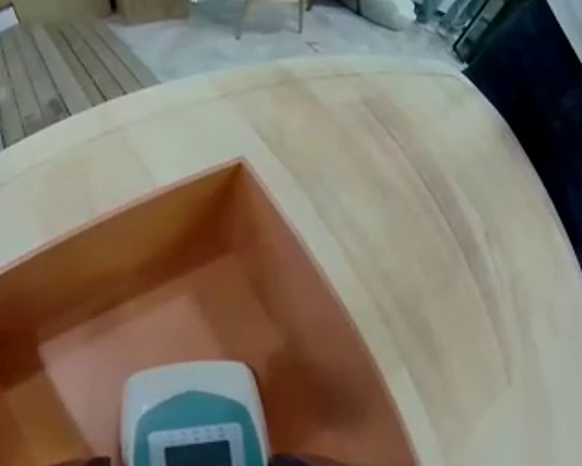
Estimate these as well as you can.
Is the distance from the camera to the surface at (161, 100) smaller than the distance from the camera to the open orange box located at (131, 336)? No
Is the distance from the camera to the surface at (444, 391) smaller than the distance from the camera to the surface at (6, 253)? No
Is the distance from the camera to the surface at (188, 409) smaller than the distance from the camera to the surface at (37, 210)? Yes
Is the distance from the camera to the surface at (107, 70) smaller than the distance from the camera to the surface at (232, 430)? No
